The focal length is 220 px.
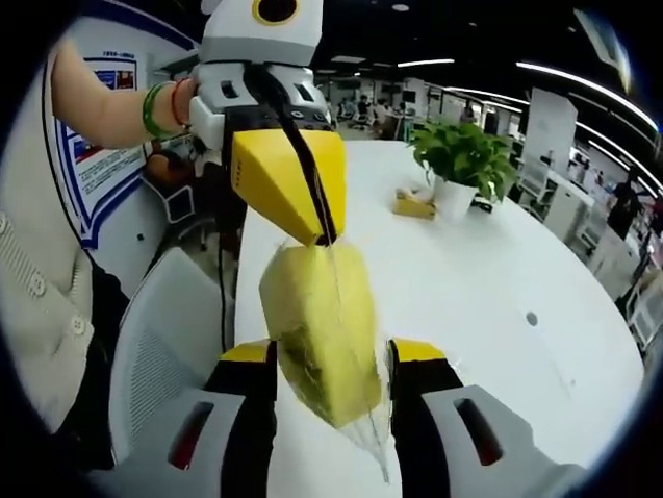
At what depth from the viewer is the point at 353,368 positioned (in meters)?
0.079

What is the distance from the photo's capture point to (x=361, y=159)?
1.168m

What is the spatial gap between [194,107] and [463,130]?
2.104 ft

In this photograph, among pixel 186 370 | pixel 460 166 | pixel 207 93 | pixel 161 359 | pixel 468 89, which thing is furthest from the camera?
pixel 468 89

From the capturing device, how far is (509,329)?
32.0 cm

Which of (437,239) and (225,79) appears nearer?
(225,79)

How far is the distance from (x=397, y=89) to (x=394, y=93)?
0.449 ft

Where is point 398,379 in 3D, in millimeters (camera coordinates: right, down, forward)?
(27, 54, 75)

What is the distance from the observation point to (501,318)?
34.6 centimetres

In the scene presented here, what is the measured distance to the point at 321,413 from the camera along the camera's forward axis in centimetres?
7.8

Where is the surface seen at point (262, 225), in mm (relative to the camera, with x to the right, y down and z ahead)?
(-203, -69, 627)

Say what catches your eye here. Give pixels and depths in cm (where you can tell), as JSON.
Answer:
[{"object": "small tan box", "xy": [413, 205], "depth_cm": 62.7}, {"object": "potted plant", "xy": [461, 155], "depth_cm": 47.9}, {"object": "white table", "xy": [465, 300], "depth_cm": 39.4}, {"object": "yellow silicone block", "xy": [321, 331], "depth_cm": 7.9}, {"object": "grey mesh chair", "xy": [154, 352]}]

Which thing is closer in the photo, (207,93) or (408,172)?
(207,93)

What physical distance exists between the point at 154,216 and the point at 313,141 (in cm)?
234.1

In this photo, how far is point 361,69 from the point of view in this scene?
165.91 inches

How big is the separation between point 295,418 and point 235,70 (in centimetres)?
37.9

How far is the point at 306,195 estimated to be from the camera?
0.074 meters

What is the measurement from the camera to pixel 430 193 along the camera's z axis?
0.632 metres
